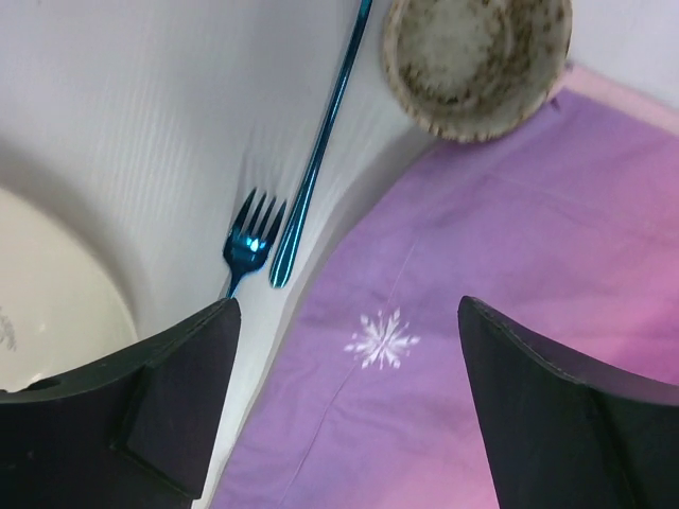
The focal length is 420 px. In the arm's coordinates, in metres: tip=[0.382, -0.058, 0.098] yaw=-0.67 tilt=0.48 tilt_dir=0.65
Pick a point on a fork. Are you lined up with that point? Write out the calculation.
Fork: at (246, 246)
Where the gripper would land: (330, 232)
Offset right in the image ≈ -0.045 m
Offset up in the image ≈ -0.005 m
Image right, in the arm's axes = (cos(yaw), sin(yaw)) = (cos(-0.67), sin(-0.67)) = (0.784, -0.621)
Image up, in the arm's axes = (-sin(yaw), cos(yaw)) = (0.621, 0.784)
Move = offset right · image right + offset up · image up = -0.045 · (0.784, -0.621) + (-0.005) · (0.621, 0.784) = (-0.038, 0.024) m
New position = tip + move = (0.382, -0.058) + (-0.038, 0.024) = (0.344, -0.034) m
Length of the move = √((-0.038)² + 0.024²) = 0.045 m
Lined up (within 0.02 m)? 0.045 ≥ 0.02, so no
